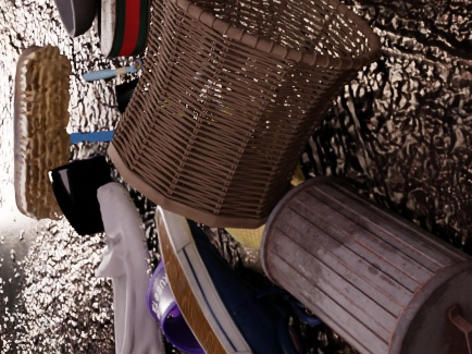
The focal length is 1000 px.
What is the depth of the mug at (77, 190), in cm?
142.7
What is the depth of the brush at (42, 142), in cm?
151.9
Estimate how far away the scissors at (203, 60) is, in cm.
116.6
